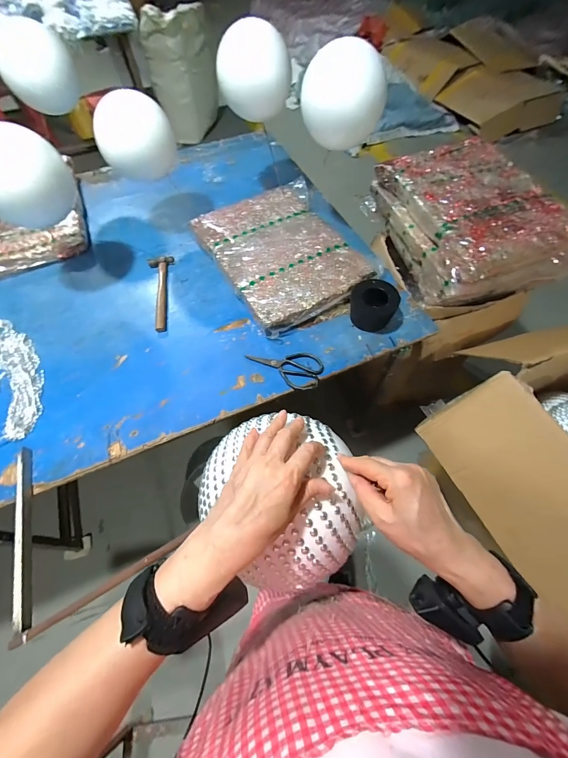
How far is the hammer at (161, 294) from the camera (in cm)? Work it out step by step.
Edges: (157, 257), (165, 331)
True size parallel to the image plane ≈ 20.8 cm
Size in the image = √((165 − 157)² + (331 − 257)²) = 74 px
Focal length ≈ 320 px
Depth = focal length × true size / size in the image = 320 × 20.8 / 74 = 89.9 cm
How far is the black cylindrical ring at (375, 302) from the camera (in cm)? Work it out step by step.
Edges: (375, 279), (375, 333)
True size parallel to the image plane ≈ 13.4 cm
Size in the image = 333 − 279 = 54 px
Depth = focal length × true size / size in the image = 320 × 13.4 / 54 = 79.4 cm
